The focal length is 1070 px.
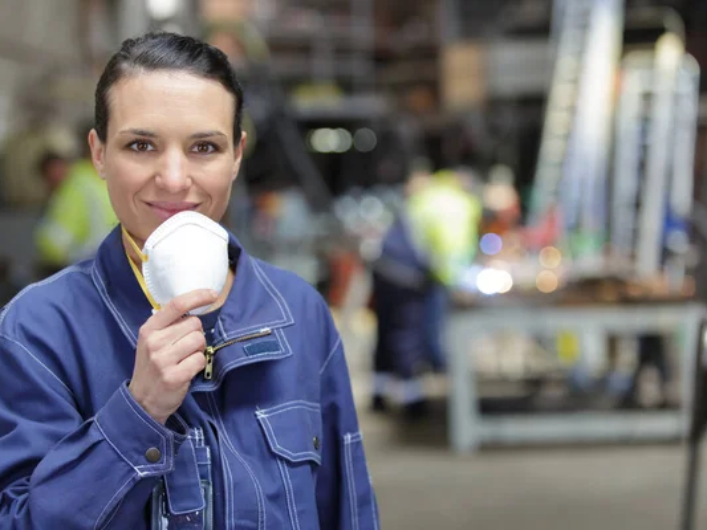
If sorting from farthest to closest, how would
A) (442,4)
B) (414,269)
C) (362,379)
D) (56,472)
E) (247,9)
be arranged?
1. (442,4)
2. (247,9)
3. (362,379)
4. (414,269)
5. (56,472)

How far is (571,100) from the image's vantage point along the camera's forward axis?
546 inches

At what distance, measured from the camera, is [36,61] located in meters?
12.1

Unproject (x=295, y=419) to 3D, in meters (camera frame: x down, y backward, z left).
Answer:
(0.23, -1.63, 0.09)

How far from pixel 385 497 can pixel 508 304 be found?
180 centimetres

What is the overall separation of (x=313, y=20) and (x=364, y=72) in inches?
83.7

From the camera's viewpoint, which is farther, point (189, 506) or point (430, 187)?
point (430, 187)

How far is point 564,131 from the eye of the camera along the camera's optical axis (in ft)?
45.0

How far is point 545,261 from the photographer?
30.5ft

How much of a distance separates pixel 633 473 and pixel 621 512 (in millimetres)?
854

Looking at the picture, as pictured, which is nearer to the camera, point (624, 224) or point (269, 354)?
point (269, 354)

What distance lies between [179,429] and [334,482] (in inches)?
14.7

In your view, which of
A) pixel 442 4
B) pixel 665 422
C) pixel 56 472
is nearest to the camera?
pixel 56 472

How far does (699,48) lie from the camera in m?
23.8

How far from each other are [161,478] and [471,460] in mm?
6056

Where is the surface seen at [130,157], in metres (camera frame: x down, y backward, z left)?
(-0.15, -1.53, 0.32)

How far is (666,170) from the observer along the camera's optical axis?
11792mm

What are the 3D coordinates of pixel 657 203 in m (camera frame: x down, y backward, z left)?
(-0.64, -11.07, -3.13)

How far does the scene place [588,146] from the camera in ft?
41.2

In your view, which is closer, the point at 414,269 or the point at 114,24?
the point at 414,269

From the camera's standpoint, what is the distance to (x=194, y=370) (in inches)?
54.3

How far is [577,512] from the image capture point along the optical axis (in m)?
6.06

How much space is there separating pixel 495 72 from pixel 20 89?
1478 cm
